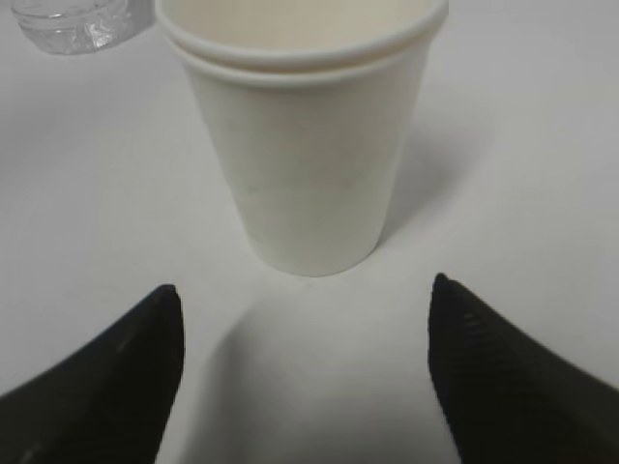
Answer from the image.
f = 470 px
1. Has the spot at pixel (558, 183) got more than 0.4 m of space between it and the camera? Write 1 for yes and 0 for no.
0
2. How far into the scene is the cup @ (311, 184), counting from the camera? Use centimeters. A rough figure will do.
13 cm
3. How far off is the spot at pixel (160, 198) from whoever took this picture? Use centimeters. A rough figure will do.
19 cm
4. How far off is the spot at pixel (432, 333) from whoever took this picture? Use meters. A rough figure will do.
0.12 m
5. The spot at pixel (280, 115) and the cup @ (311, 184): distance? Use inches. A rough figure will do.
1 in
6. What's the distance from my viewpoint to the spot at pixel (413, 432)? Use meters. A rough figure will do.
0.13 m
